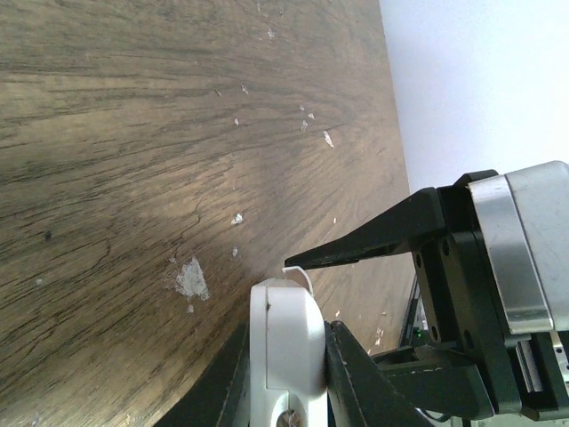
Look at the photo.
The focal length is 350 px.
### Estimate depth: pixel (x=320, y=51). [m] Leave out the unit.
0.317

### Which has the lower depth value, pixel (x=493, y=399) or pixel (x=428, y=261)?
pixel (x=493, y=399)

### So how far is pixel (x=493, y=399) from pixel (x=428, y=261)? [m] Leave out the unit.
0.072

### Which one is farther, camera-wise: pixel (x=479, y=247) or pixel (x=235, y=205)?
pixel (x=235, y=205)

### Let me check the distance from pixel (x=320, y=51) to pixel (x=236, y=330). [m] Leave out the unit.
0.296

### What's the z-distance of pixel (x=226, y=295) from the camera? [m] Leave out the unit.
0.162

